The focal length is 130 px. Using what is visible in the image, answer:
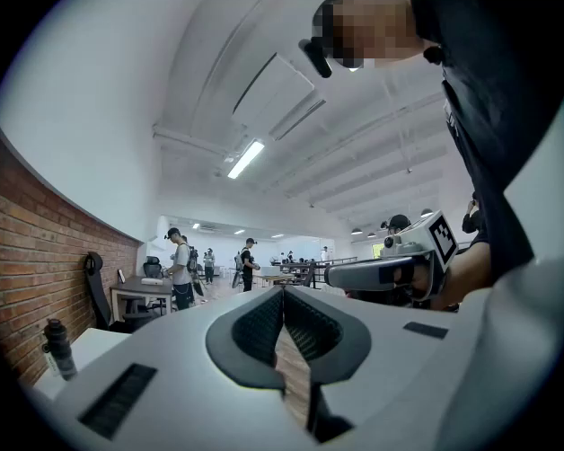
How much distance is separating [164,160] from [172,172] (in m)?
0.49

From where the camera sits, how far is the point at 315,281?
10.999 ft

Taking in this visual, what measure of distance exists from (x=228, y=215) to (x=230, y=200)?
1.433 ft

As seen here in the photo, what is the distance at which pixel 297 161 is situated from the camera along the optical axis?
315.0cm

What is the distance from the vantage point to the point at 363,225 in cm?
598.3

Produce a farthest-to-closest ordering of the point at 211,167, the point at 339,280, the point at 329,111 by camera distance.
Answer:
1. the point at 211,167
2. the point at 329,111
3. the point at 339,280

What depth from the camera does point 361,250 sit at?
6.00m

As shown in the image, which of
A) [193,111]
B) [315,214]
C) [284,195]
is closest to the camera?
[193,111]

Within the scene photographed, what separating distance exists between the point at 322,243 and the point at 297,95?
5.68 metres

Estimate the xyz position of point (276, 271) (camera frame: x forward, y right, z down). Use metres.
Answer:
(3.599, -0.158, 1.262)

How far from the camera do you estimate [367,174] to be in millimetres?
3983

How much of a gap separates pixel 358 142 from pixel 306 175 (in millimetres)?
1779

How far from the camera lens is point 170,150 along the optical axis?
1930 millimetres

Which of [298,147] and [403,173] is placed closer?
[298,147]

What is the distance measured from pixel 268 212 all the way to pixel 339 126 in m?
3.29

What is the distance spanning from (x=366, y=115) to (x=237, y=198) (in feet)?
12.44

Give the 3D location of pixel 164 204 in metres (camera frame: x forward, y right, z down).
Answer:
(2.595, -2.760, -0.483)

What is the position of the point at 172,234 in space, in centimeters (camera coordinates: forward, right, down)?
(183.5, -174.6, 14.7)

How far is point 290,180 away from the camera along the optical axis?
424.1 centimetres

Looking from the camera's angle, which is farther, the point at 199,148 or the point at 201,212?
the point at 201,212

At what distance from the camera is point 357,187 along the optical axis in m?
4.56

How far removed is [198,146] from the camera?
171.5 cm

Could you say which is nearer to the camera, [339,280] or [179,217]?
[339,280]
